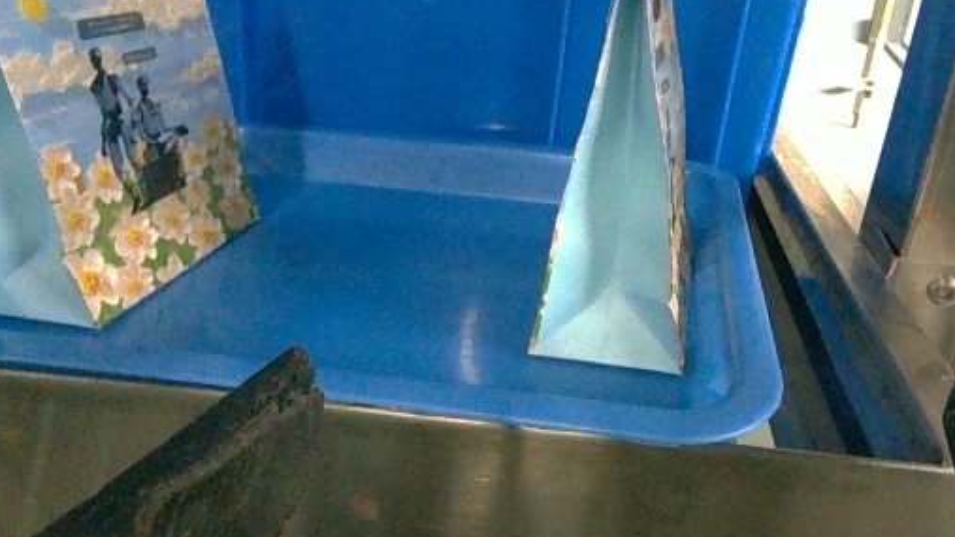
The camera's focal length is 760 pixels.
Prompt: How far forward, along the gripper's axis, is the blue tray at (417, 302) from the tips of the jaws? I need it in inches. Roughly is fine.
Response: About 7 inches.

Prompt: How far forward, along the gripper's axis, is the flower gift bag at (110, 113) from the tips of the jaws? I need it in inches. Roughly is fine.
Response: About 8 inches.

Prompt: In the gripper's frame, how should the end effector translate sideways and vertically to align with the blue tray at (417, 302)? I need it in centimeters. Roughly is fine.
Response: 7 centimeters left, 13 centimeters down.

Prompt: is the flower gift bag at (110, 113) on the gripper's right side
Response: Nope.

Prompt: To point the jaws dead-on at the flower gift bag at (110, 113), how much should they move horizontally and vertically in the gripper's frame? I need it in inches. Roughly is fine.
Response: 8 inches left, 2 inches down.

